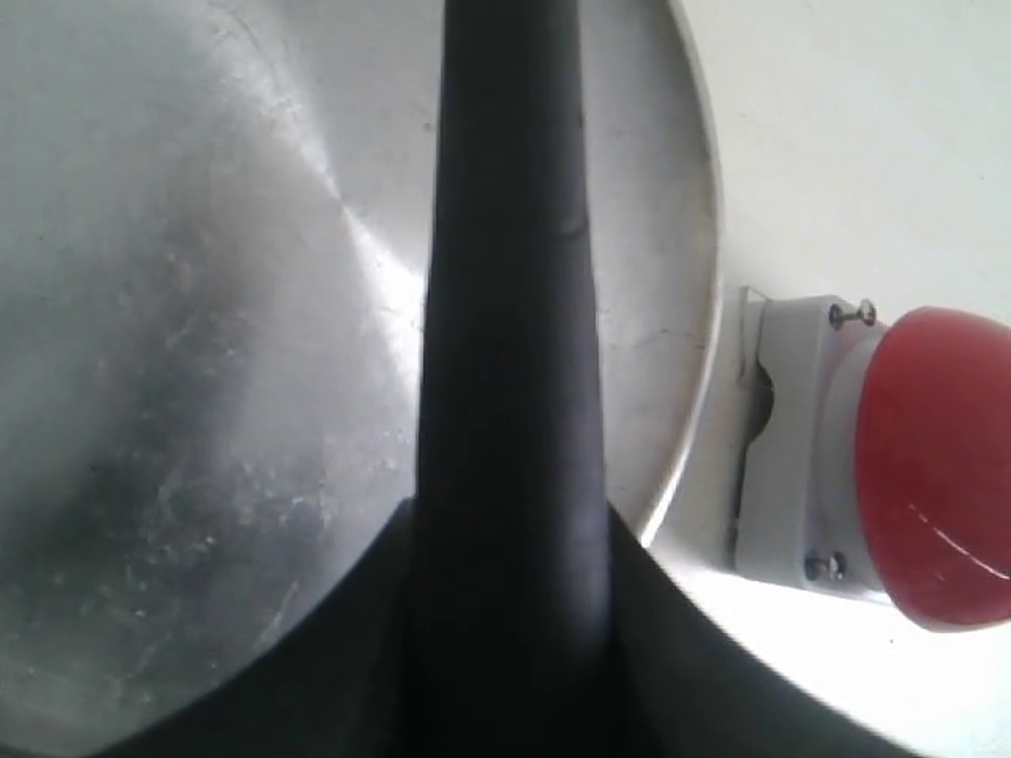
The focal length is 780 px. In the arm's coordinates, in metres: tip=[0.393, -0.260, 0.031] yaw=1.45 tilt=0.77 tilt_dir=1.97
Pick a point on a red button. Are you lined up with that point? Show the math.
Red button: pixel (935, 403)
Going straight down, the gripper lands at: (371, 505)
Offset right in the image ≈ 0.133 m
Offset up in the image ≈ 0.016 m
Image right, in the arm's axes = (cos(yaw), sin(yaw)) = (cos(1.45), sin(1.45)) = (0.121, 0.993)
Image up, in the arm's axes = (-sin(yaw), cos(yaw)) = (-0.993, 0.121)
Move = offset right × image right + offset up × image up = 0.133 × (0.121, 0.993) + 0.016 × (-0.993, 0.121) = (0.000, 0.134) m
New position = tip + move = (0.393, -0.260) + (0.000, 0.134) = (0.393, -0.126) m
Length of the move = √(0.000² + 0.134²) = 0.134 m
Lined up (within 0.02 m)? 0.134 ≥ 0.02, so no
